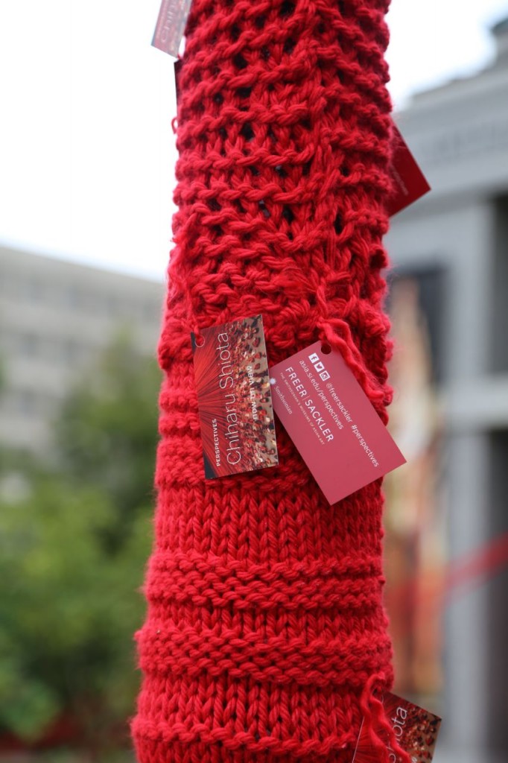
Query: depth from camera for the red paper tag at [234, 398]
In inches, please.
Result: Approximately 26.7 in.
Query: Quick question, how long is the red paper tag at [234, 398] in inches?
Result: Approximately 3.1 in.
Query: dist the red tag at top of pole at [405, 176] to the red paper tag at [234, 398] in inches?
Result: Approximately 8.0 in.
